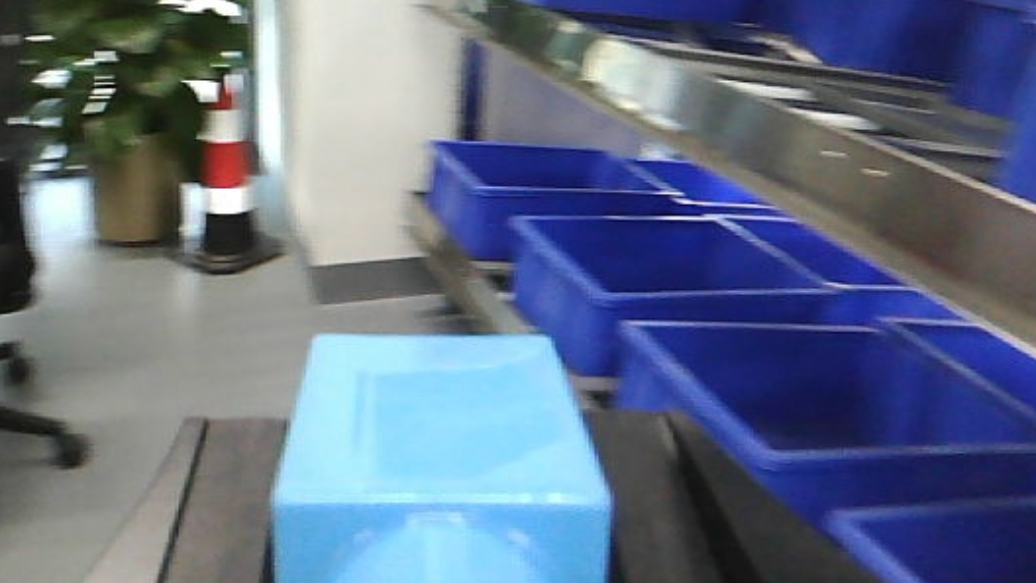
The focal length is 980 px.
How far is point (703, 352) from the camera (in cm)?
127.8
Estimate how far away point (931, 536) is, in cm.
97.8
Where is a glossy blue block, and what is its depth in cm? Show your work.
Location: (444, 509)
Opposite edges: (273, 530), (609, 530)
Span in pixels = 609 - 273 = 336 px
True span: about 3.0 cm
Depth = focal length * true span / span in pixels = 980 * 3.0 / 336 = 8.8 cm
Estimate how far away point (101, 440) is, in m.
1.958
